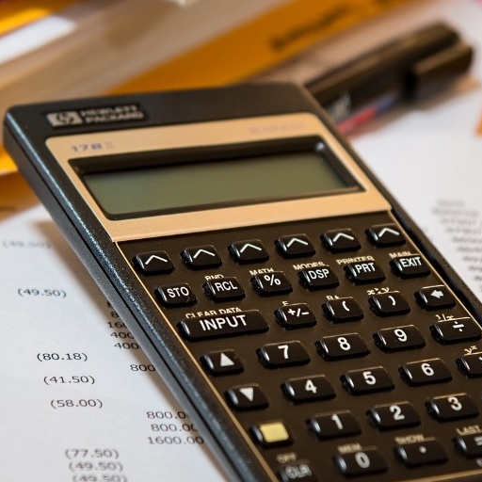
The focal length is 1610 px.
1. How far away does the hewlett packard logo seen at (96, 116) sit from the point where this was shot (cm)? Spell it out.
forty centimetres
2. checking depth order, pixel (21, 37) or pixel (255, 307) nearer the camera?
pixel (255, 307)
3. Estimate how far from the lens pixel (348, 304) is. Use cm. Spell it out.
thirty-six centimetres
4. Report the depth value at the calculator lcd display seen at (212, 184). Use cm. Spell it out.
thirty-nine centimetres
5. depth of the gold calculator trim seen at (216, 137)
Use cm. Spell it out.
forty centimetres
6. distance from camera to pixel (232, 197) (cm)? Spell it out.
thirty-nine centimetres
